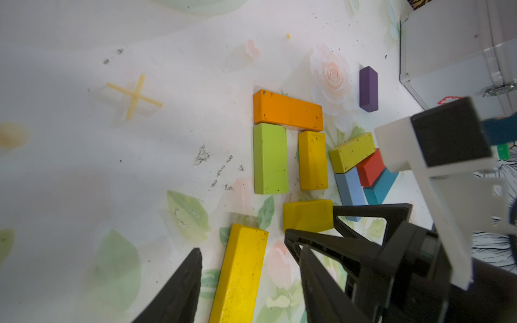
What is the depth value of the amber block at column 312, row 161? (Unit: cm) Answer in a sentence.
In camera coordinates, the amber block at column 312, row 161 has a depth of 19.3 cm.

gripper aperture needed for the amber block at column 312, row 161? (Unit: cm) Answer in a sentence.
In reality, the amber block at column 312, row 161 is 3.3 cm wide.

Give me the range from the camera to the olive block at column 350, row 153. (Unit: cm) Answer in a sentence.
Measured from the camera, the olive block at column 350, row 153 is 23.4 cm away.

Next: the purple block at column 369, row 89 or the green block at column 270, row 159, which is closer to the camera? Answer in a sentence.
Comparing the purple block at column 369, row 89 and the green block at column 270, row 159, the smaller distance from the camera belongs to the green block.

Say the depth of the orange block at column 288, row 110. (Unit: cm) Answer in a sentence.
From where the picture was taken, the orange block at column 288, row 110 is about 18.1 cm away.

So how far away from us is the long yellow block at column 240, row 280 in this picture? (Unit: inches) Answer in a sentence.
From the viewpoint of this photo, the long yellow block at column 240, row 280 is 5.5 in away.

